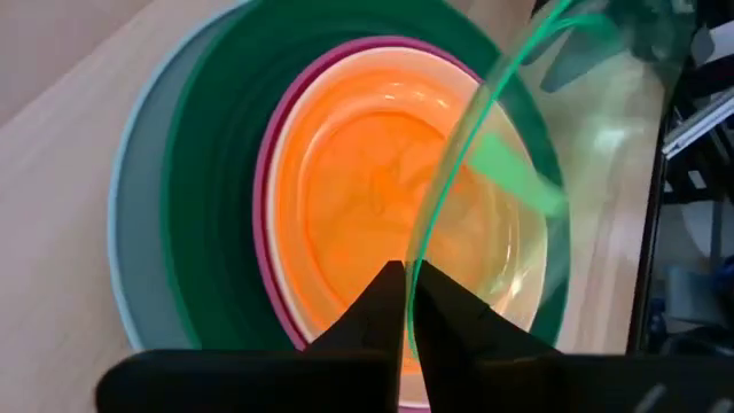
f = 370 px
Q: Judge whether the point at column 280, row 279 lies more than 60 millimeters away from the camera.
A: yes
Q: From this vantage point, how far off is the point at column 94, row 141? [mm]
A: 151
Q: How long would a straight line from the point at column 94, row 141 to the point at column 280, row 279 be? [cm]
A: 9.5
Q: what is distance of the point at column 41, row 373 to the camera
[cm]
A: 13.2
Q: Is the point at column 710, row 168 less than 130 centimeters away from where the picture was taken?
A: yes
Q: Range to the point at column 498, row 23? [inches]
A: 13.0
